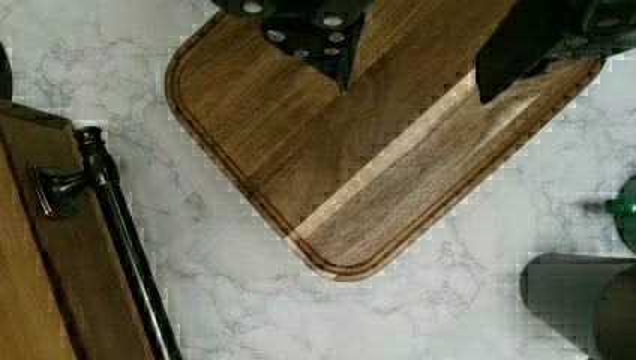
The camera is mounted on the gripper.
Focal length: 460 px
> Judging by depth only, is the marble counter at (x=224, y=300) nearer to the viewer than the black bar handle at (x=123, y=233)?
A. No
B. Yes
A. No
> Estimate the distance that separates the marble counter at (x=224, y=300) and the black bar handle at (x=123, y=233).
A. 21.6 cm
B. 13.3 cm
B. 13.3 cm
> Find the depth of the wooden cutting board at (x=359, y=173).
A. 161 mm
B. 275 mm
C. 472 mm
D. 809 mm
C. 472 mm
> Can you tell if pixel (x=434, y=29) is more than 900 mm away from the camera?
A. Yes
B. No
B. No
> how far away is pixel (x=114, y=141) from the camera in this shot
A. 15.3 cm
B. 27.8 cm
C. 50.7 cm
C. 50.7 cm
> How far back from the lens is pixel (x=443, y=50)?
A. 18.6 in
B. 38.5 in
A. 18.6 in
